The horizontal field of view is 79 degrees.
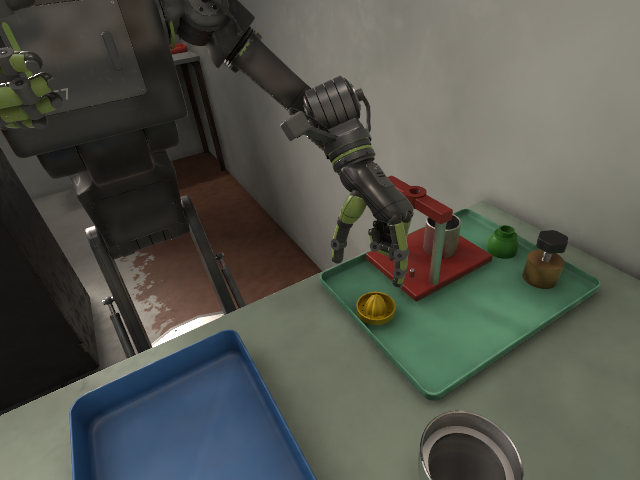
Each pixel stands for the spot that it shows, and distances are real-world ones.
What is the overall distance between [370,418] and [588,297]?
394 millimetres

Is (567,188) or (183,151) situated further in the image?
(183,151)

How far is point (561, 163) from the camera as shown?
26.81 inches

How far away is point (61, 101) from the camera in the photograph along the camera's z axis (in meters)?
0.323

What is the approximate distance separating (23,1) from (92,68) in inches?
10.98

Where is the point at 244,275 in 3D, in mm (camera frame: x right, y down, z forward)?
(-376, 177, 1946)

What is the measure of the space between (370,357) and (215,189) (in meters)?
2.351

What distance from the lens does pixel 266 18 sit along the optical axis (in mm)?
1469

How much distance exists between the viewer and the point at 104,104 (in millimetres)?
645

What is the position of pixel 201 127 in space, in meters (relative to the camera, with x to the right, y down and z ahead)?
(-0.943, -0.895, 3.105)

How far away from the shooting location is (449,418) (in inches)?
13.99

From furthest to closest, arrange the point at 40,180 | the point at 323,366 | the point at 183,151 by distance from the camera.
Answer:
1. the point at 183,151
2. the point at 40,180
3. the point at 323,366

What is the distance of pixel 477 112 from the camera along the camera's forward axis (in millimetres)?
795

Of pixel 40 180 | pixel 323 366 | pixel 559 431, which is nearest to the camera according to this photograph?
pixel 559 431

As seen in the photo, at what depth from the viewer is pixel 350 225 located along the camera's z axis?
0.528m

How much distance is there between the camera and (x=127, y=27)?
61.2 centimetres

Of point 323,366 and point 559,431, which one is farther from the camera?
point 323,366

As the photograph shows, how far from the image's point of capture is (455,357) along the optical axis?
1.762ft

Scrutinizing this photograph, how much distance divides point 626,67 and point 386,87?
55.2cm

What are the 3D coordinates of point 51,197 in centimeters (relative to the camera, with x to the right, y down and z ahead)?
(-192.8, -30.5, 280.3)

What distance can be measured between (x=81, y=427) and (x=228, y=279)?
723mm

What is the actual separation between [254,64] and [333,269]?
1.328 feet

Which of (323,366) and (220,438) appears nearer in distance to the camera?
(220,438)
